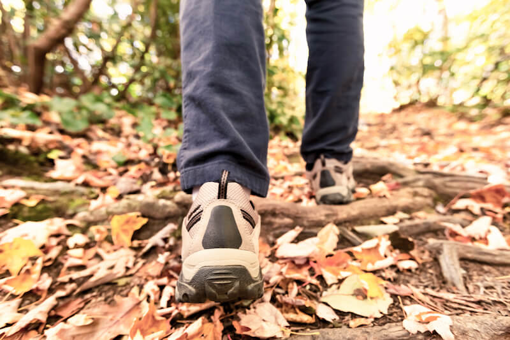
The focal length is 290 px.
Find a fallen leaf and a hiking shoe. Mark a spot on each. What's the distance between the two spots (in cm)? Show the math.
Fallen leaf: at (101, 323), depth: about 30.3 cm
Hiking shoe: at (220, 245), depth: about 28.0 cm
Difference across the image: about 15.2 cm
Depth difference = 30.3 - 28.0 = 2.3 cm
Distance = sqrt(difference across the image^2 + depth difference^2) = sqrt(15.2^2 + 2.3^2) = 15.4 cm
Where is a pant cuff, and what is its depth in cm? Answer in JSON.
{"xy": [216, 174], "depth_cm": 31.9}
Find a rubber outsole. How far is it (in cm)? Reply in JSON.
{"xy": [219, 285], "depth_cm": 27.1}
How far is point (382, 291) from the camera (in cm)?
34.1
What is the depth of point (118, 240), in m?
0.426
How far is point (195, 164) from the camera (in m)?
0.327
